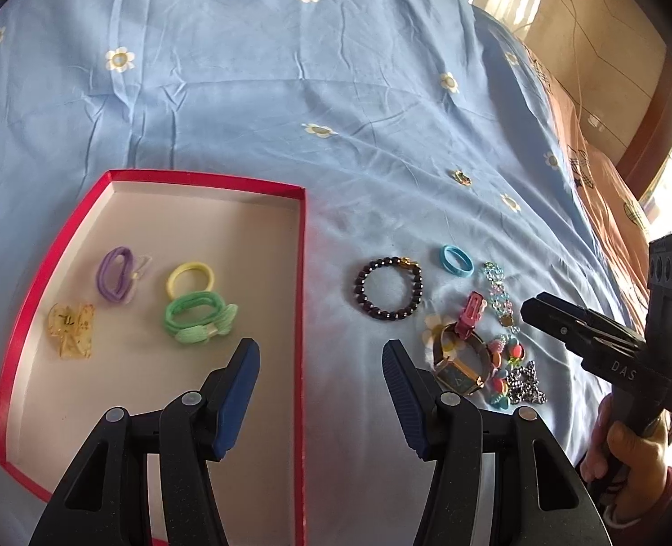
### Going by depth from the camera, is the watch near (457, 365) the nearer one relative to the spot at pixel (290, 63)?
yes

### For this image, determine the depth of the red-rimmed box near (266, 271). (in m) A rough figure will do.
0.21 m

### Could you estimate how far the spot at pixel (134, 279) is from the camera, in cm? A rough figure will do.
17 cm

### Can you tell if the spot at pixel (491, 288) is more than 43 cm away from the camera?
no

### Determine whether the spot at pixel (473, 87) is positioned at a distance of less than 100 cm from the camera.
yes

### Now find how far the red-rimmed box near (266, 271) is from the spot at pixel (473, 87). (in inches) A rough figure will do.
25 in

